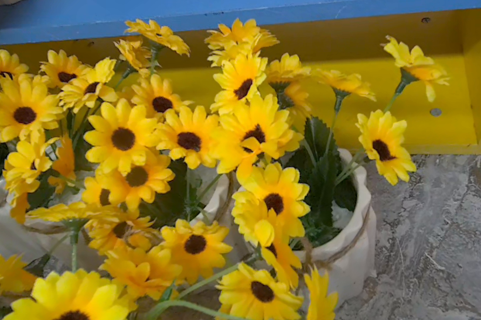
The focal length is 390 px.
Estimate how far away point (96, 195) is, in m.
0.229
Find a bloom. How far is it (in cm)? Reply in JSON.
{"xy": [380, 130], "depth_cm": 20.8}
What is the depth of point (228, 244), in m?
0.230
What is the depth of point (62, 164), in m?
0.228
